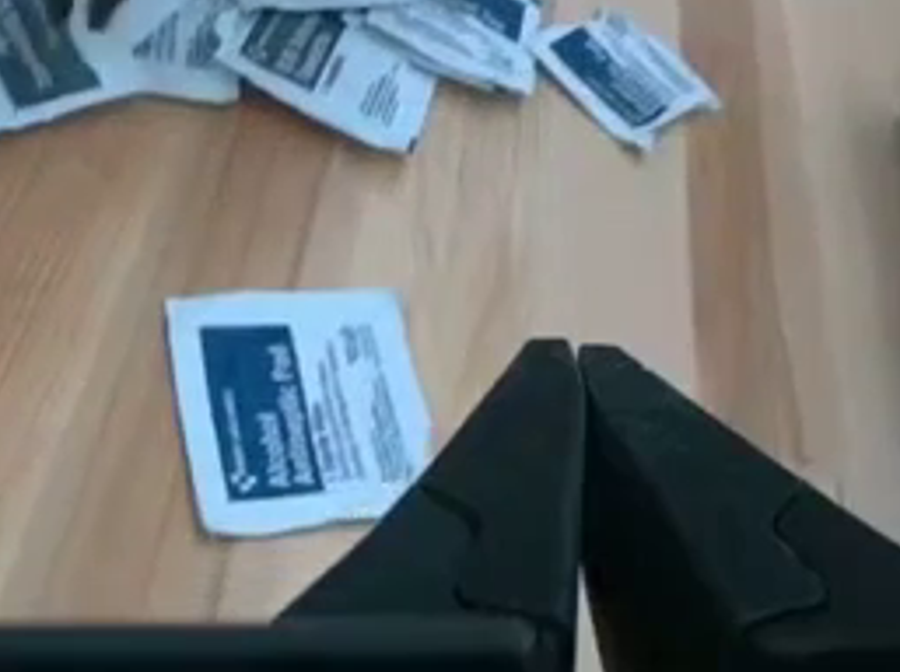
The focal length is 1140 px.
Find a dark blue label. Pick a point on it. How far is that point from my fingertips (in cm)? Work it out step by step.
Where the fingertips would meet: at (576, 386), depth ≈ 10.9 cm
Dark blue label: at (260, 414), depth ≈ 21.9 cm
Forward = object depth - fingertip depth = 21.9 - 10.9 = 11.0 cm
Right of the fingertips ≈ -5.0 cm
Down from the fingertips ≈ 2.4 cm
Total distance = sqrt(forward^2 + right^2 + down^2) = sqrt(11.0^2 + (-5.0)^2 + 2.4^2) = 12.3 cm
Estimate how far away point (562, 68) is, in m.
0.325
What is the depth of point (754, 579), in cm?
6.3
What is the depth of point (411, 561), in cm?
6.5
